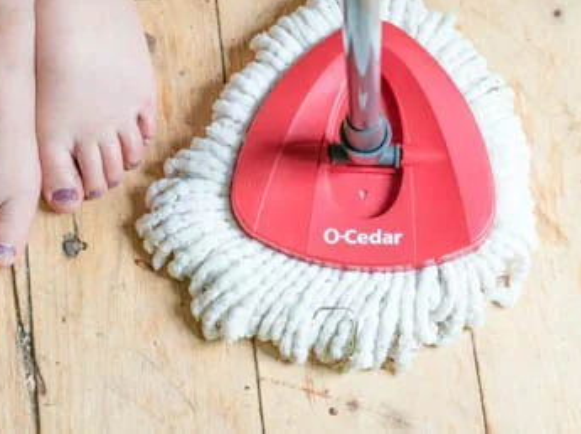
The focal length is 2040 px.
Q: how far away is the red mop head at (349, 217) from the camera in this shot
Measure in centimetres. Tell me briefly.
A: The distance from the camera to the red mop head at (349, 217) is 134 centimetres.
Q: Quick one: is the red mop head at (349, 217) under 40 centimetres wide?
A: Yes.
